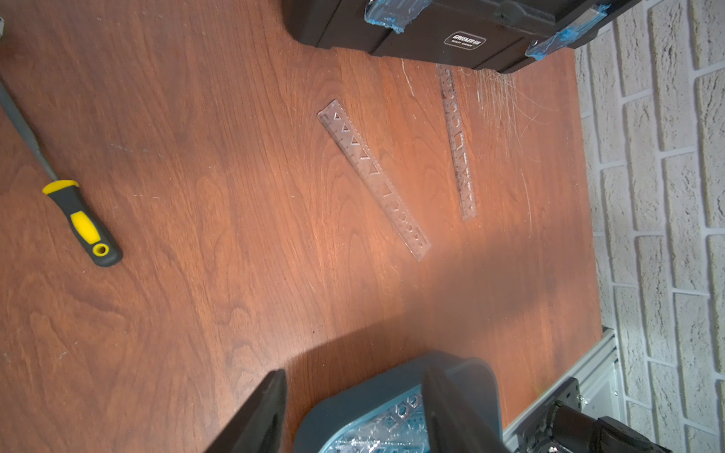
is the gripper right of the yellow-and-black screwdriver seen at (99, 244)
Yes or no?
Yes.

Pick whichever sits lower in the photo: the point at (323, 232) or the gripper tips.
The gripper tips.

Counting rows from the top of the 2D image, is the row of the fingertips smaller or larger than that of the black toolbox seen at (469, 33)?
Larger.

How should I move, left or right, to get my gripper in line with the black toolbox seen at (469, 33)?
Right.

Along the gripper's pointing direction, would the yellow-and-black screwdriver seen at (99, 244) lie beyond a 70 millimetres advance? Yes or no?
Yes.

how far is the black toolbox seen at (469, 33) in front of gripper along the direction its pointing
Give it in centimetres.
28.9 centimetres.

